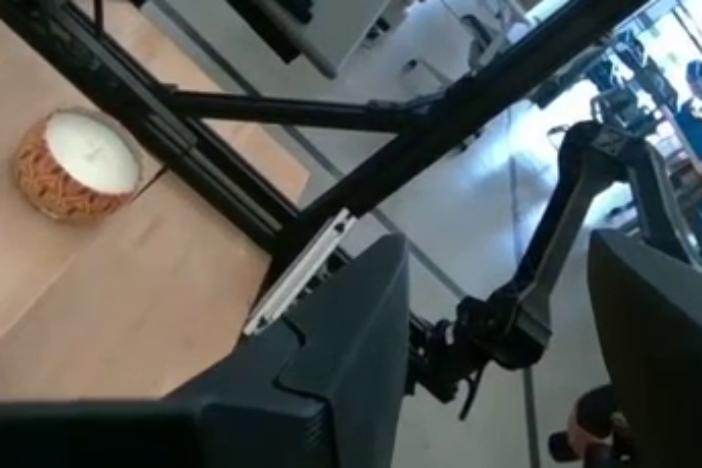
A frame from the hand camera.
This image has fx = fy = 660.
At what distance from the camera does the round white candle at x=90, y=151 appear?
(a) 36.0 cm
(b) 65.0 cm
(a)
If you measured the round white candle at x=90, y=151 with a tape, what would you get along its longest side?
(a) 2.6 cm
(b) 12.8 cm
(c) 5.8 cm
(c)
